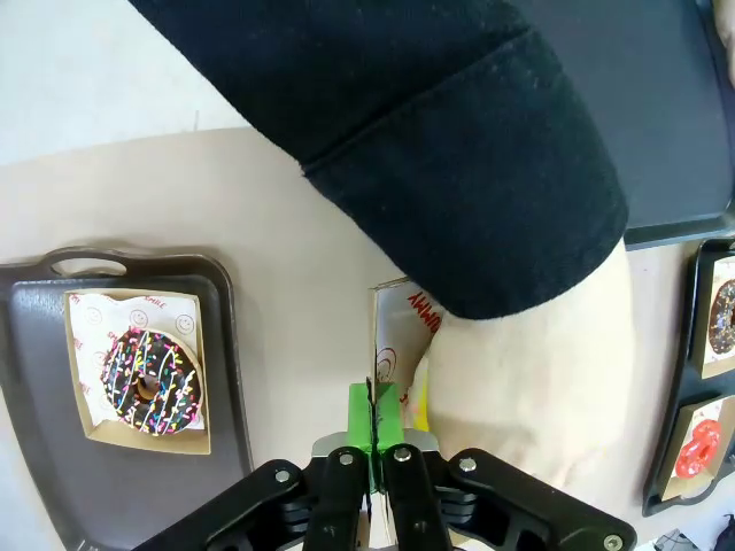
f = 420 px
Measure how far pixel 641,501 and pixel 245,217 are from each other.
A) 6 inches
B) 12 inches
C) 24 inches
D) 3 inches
C)

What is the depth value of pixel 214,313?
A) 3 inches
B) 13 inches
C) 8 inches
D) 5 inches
B)

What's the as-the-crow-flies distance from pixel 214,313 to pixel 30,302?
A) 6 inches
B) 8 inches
B)

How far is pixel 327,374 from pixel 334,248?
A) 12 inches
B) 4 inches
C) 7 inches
B)

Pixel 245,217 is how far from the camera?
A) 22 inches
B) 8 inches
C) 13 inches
C)

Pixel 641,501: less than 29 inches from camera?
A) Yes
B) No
A)

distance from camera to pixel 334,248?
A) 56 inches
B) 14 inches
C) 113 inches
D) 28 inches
B)

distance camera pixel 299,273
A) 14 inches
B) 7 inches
A)

